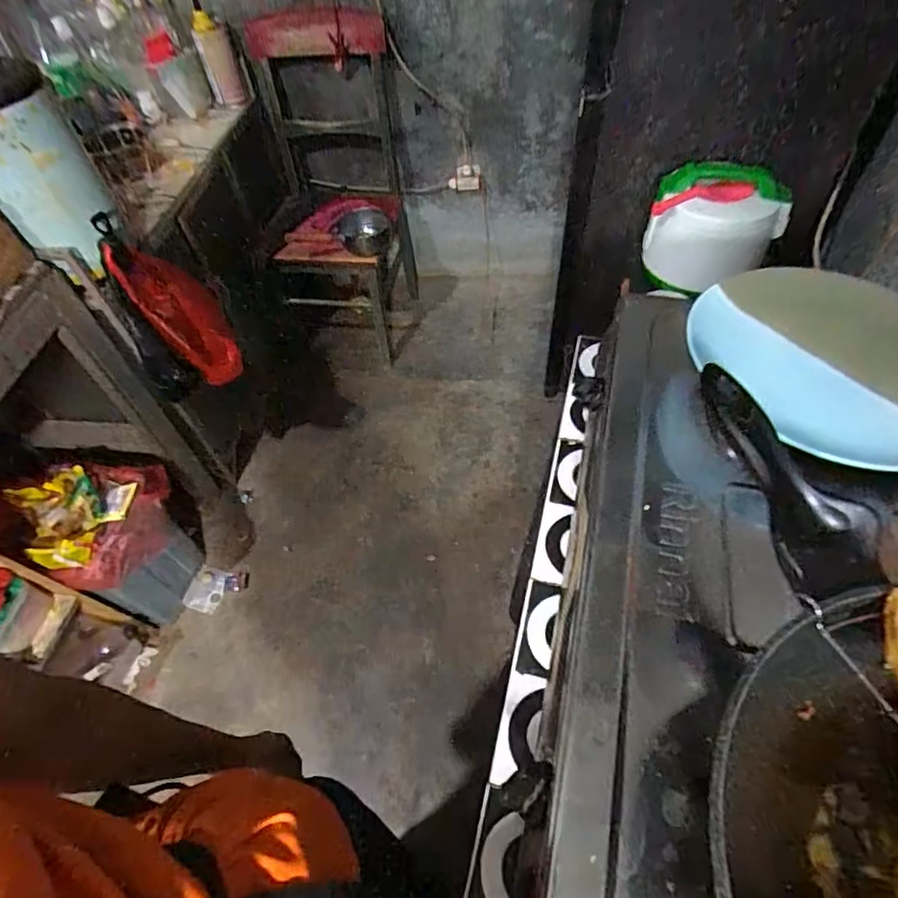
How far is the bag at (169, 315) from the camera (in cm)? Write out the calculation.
Edge pixels: (102, 240), (224, 385)
Actual size ≈ 37.5 cm
Size in the image = √((224 − 102)² + (385 − 240)²) = 189 px
Focal length ≈ 530 px
Distance = focal length × actual size / size in the image = 530 × 37.5 / 189 = 105.2 cm
